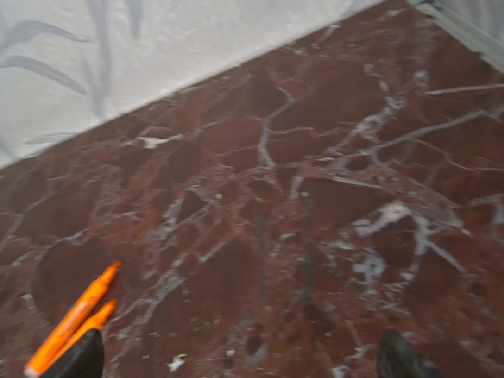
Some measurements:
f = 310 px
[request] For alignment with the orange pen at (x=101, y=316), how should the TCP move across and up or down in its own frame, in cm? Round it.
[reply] 14cm left, then 19cm down
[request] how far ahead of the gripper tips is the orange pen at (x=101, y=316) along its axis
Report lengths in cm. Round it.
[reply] approx. 16cm
